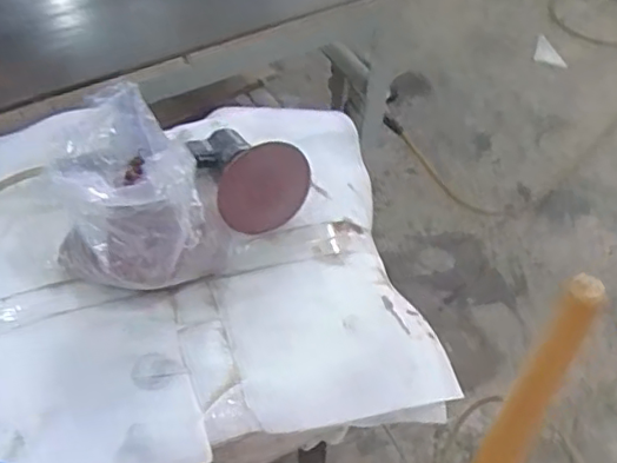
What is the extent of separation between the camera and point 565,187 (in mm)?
1938

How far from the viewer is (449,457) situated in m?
1.444

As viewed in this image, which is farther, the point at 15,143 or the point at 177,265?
the point at 15,143

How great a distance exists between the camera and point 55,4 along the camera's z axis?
3.587 ft

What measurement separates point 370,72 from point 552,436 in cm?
81.3

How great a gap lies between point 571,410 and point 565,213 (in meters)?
0.557

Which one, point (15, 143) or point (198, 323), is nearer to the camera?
point (198, 323)

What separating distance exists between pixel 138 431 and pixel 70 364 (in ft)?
0.345

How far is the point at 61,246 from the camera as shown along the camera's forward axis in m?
0.800

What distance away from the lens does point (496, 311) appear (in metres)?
1.669

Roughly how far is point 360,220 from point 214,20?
43.9 centimetres

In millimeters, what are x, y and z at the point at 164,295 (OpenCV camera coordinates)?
(-161, 71, 809)

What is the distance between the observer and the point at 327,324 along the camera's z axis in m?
0.815

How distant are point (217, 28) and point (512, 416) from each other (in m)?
0.773

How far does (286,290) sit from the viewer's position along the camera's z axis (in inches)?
32.81

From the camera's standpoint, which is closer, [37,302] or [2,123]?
[37,302]

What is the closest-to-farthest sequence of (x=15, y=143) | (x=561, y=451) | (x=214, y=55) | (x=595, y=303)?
(x=595, y=303), (x=15, y=143), (x=214, y=55), (x=561, y=451)

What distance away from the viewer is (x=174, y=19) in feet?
3.697

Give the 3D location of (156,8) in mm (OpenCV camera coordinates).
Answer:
(-233, -340, 1119)

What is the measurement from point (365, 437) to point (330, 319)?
756 mm

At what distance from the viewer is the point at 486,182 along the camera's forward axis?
76.56 inches

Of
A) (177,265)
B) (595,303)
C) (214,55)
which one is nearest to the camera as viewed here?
(595,303)

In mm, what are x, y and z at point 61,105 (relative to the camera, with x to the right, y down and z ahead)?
(-322, -164, 952)
